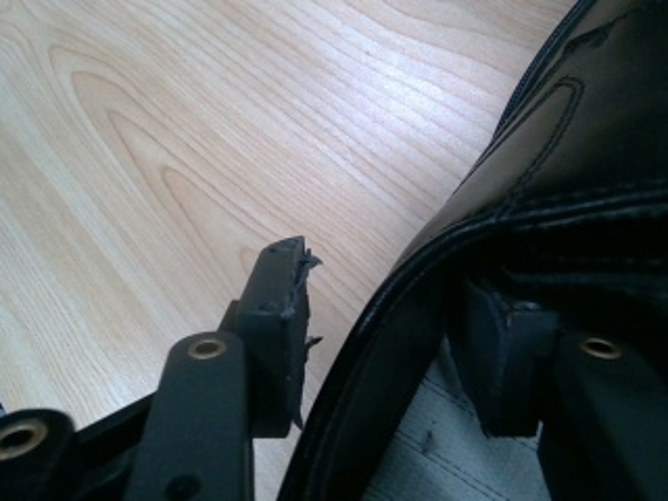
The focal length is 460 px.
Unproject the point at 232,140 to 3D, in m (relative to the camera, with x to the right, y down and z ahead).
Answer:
(-0.044, -0.048, 0.198)

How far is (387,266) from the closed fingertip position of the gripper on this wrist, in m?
0.05

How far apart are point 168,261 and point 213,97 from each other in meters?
0.08

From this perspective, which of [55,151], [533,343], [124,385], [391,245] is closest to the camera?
[533,343]

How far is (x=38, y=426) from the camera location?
57mm

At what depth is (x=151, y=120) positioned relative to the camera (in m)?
0.22

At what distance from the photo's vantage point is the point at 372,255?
167 millimetres

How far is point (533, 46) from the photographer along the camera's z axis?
16.7 cm

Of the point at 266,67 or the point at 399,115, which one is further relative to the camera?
the point at 266,67

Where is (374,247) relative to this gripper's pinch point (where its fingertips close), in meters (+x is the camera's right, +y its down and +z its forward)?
(0.005, -0.008, 0.055)

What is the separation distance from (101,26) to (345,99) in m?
0.15

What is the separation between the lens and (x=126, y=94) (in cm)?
22.5

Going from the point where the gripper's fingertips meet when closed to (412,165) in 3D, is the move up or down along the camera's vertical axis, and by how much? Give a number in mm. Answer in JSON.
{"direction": "up", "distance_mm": 38}

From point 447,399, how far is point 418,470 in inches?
0.95

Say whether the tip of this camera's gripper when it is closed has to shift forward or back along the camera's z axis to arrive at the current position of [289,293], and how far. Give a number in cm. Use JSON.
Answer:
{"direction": "back", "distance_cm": 3.1}

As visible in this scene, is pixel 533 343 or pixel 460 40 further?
pixel 460 40

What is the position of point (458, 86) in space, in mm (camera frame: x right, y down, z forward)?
(47, -63, 172)

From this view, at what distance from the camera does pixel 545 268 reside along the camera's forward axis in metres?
0.08

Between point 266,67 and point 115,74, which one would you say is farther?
point 115,74

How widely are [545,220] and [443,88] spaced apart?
0.13 metres

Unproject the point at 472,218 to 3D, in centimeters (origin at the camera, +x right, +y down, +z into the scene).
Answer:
(2.1, -0.5, 6.7)

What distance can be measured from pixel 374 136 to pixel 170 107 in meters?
0.10

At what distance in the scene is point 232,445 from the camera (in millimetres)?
54

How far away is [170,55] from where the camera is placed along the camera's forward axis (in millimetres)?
222

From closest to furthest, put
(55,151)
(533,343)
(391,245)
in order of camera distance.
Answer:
(533,343)
(391,245)
(55,151)

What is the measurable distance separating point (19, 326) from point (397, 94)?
0.20m

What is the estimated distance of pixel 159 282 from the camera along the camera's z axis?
0.630 feet
